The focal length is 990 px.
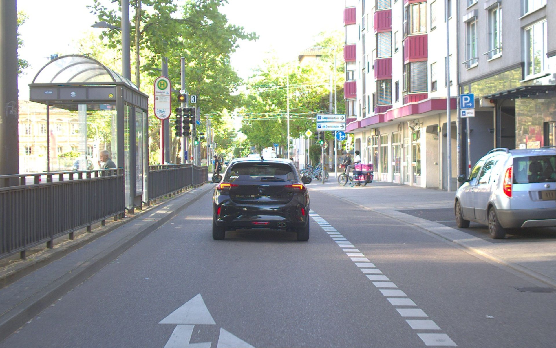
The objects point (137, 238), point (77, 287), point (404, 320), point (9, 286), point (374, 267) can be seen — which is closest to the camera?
point (404, 320)

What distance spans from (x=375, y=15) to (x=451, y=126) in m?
26.4

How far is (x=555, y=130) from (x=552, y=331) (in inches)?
831

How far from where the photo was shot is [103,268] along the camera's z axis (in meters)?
12.4

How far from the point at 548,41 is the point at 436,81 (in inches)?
595

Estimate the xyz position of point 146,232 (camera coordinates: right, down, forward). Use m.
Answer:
(-2.20, 1.04, 16.76)

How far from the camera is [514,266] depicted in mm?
13791

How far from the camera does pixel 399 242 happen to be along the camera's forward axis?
17088 millimetres

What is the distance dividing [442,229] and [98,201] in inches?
291

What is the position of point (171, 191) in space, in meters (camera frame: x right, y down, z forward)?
(-2.84, 0.57, 27.02)

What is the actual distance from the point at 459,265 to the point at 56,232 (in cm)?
546

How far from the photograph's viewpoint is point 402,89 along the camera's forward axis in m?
56.7

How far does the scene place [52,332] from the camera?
829 centimetres

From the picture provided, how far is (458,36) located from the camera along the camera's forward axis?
41.4m

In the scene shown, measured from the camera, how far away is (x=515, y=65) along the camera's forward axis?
3272 centimetres

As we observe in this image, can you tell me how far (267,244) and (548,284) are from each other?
5.48 metres

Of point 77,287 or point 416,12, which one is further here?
point 416,12

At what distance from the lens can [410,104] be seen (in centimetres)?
4662

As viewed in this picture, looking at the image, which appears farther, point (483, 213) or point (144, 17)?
point (144, 17)

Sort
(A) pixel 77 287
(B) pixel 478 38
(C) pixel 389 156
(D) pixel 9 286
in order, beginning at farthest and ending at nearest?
(C) pixel 389 156 > (B) pixel 478 38 > (A) pixel 77 287 > (D) pixel 9 286

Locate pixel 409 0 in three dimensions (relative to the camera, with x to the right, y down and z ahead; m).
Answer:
(7.26, -9.21, 54.21)

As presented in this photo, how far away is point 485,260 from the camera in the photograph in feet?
47.5

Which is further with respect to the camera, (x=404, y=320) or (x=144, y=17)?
(x=144, y=17)
